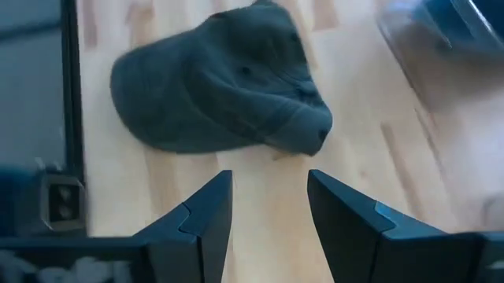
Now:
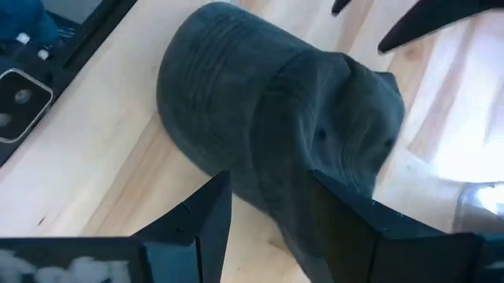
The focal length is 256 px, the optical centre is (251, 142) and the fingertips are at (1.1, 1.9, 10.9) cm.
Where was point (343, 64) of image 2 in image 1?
[214, 20]
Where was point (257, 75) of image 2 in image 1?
[171, 74]
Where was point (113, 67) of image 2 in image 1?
[98, 143]
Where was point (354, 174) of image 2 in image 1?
[290, 74]
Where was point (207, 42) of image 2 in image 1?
[129, 82]
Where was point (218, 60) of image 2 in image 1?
[143, 83]
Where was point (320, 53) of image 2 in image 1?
[194, 29]
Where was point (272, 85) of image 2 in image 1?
[185, 72]
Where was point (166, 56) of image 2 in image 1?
[117, 108]
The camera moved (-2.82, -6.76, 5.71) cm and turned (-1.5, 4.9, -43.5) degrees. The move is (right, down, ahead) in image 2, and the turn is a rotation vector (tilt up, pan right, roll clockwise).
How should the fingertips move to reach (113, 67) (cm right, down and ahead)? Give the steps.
In image 1: (98, 143)
Lens distortion: small
Without the rotation = (98, 143) rotated by (1.5, -4.9, 43.5) degrees = (115, 17)
Shift in y = 17 - 67 = -50 px
Pixels from centre = 17 - 142 = -125 px
Depth = (focal length × move down - pixels from centre × move ahead) / shift = (256 × (-6.76) - (-125) × 5.71) / (-50) = (-1730.56 - (-713.75)) / (-50) = -1016.81 / (-50) = 20.3 cm
Right of the camera ≈ -11.1 cm
Down from the camera ≈ -6.0 cm
Offset = (right, down, depth) - fingertips = (-11.1, -6.0, 20.3) - (1.1, 1.9, 10.9) = (-12.2, -7.9, 9.4) cm
Between the fingers? no
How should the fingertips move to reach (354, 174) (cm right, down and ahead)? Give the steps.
In image 1: (290, 74)
Lens distortion: small
Without the rotation = (290, 74) rotated by (1.5, -4.9, 43.5) degrees = (308, 106)
Shift in y = 106 - 174 = -68 px
Pixels from centre = 106 - 142 = -36 px
Depth = (focal length × move down - pixels from centre × move ahead) / shift = (256 × (-6.76) - (-36) × 5.71) / (-68) = (-1730.56 - (-205.56)) / (-68) = -1525 / (-68) = 22.4 cm
Right of the camera = (x - centre x) × depth / focal length = (354 - 251) × 22.4 / 256 = 9.0 cm
Down from the camera = (y - centre y) × depth / focal length = (174 - 142) × 22.4 / 256 = 2.8 cm
Offset = (right, down, depth) - fingertips = (9.0, 2.8, 22.4) - (1.1, 1.9, 10.9) = (7.9, 0.9, 11.5) cm
Between the fingers? no
